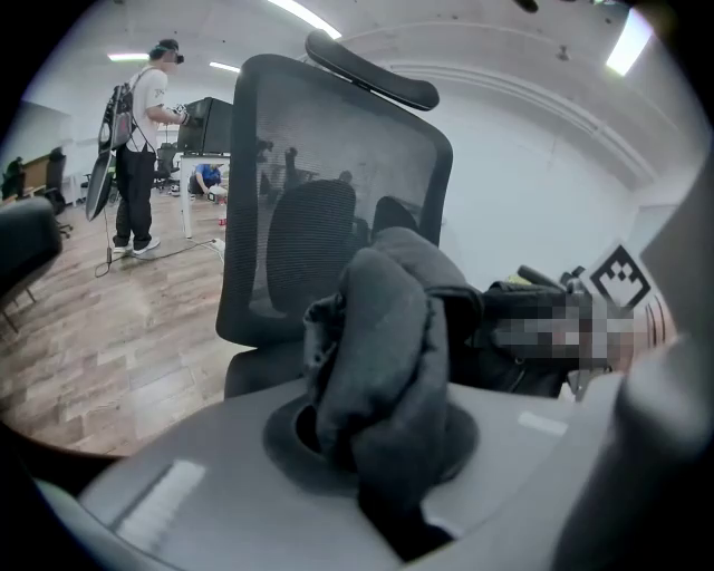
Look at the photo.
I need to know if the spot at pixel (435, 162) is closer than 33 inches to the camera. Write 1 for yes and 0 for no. 1
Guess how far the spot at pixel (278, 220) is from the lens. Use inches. ~8.8 inches
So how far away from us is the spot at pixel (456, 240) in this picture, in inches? ~86.1 inches
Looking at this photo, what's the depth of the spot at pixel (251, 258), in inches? ~8.4 inches
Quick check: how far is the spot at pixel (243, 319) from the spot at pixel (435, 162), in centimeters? ~55.4 centimeters
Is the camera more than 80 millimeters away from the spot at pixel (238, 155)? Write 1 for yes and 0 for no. 1
